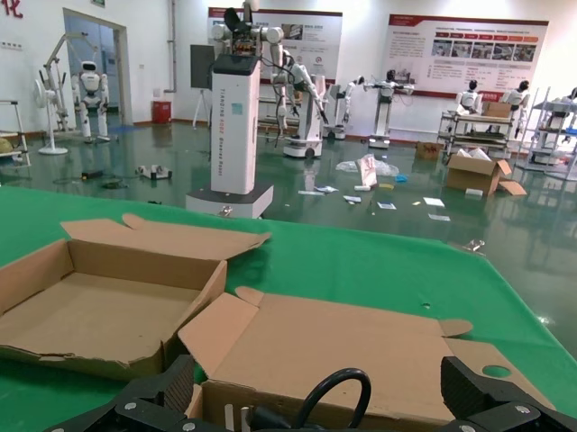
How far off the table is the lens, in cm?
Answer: 28.0 cm.
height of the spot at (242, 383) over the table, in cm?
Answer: 5.1 cm.
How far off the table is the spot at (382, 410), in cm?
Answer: 4.8 cm.
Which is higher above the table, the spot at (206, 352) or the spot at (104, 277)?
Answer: The spot at (206, 352).
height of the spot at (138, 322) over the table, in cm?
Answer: 0.0 cm.
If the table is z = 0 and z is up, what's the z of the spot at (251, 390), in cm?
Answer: 5.1 cm.
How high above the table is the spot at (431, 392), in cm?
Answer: 3.2 cm.
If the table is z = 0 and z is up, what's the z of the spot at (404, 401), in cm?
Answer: 4.0 cm.
